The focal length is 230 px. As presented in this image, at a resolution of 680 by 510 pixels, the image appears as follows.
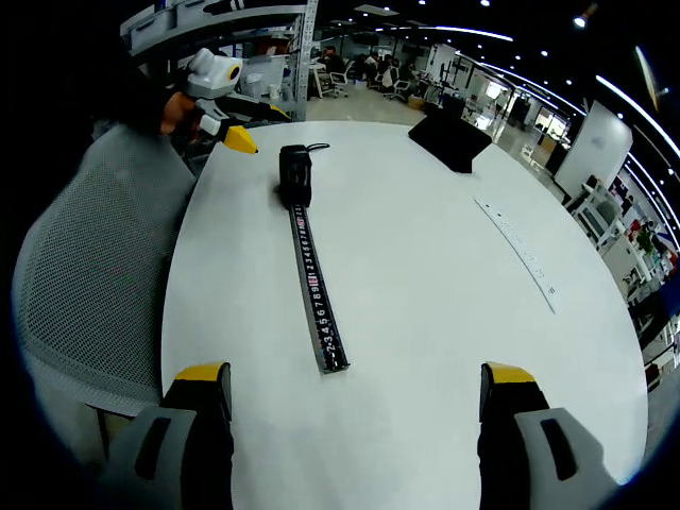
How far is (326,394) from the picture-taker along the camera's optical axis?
19.0 centimetres

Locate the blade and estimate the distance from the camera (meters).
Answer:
(317, 287), 0.249 meters

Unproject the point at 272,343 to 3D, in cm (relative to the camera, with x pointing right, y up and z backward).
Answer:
(-7.9, -8.6, -21.5)

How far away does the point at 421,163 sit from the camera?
1.640ft

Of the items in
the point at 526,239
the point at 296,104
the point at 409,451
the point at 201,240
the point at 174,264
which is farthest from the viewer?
the point at 296,104

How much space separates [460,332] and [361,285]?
13.7 cm

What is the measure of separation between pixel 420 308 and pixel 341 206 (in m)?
0.200

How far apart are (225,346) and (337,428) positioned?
14.2cm

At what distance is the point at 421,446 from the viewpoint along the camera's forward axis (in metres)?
0.160

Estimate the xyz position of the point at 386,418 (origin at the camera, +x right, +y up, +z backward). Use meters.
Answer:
(0.037, -0.154, -0.180)

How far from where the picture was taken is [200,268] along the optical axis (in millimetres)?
257

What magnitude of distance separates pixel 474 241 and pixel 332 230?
0.797ft

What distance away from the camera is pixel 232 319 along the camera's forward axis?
22.4cm

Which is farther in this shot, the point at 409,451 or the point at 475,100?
the point at 475,100

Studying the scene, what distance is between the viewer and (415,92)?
367.9cm

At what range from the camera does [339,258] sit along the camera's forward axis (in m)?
0.292

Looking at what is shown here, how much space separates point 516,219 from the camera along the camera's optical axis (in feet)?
1.387

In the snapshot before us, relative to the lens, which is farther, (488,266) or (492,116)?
(492,116)
